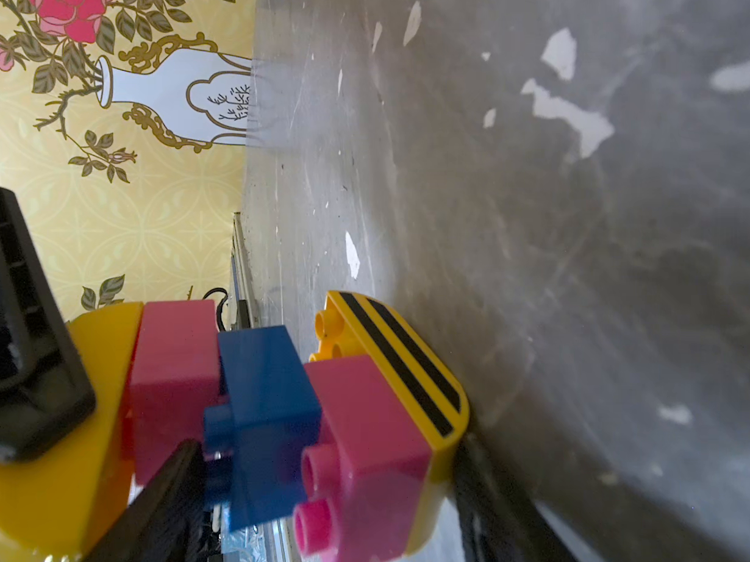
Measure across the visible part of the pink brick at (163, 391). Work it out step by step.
Actual size ≈ 1.9 cm
Edge pixels: (129, 394), (219, 388)
Size in pixels = √((219 - 129)² + (394 - 388)²) = 90 px
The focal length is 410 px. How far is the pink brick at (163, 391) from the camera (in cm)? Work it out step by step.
Distance = focal length × actual size / size in pixels = 410 × 1.9 / 90 = 8.7 cm
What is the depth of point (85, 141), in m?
0.591
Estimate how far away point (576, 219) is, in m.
0.062
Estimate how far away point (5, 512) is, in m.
0.069
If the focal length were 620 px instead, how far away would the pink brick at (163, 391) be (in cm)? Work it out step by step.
Distance = focal length × actual size / size in pixels = 620 × 1.9 / 90 = 13.1 cm
